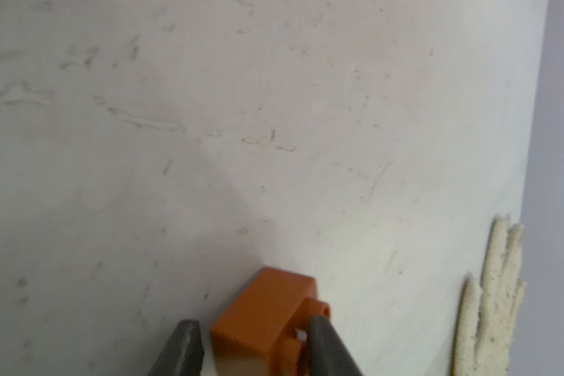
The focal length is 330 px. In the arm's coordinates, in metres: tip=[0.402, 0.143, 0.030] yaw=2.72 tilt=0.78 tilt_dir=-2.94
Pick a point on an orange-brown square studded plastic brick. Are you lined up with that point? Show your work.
Orange-brown square studded plastic brick: at (257, 334)
Going straight down, the gripper lands at: (252, 337)
Offset right in the picture ~ -0.002 m
Offset up in the picture ~ 0.004 m
Picture right, in the arm's axes = (cos(yaw), sin(yaw)) = (cos(2.72), sin(2.72)) = (-0.912, 0.409)
Picture up, in the arm's axes = (-sin(yaw), cos(yaw)) = (-0.409, -0.912)
Move = offset right * picture right + offset up * picture up = -0.002 * (-0.912, 0.409) + 0.004 * (-0.409, -0.912) = (0.000, -0.004) m
Target = tip + move = (0.402, 0.143) + (0.000, -0.004) = (0.402, 0.139) m
Length of the move = sqrt(0.000**2 + (-0.004)**2) = 0.004 m
Lined up (within 0.02 m)? 0.004 < 0.02, so yes
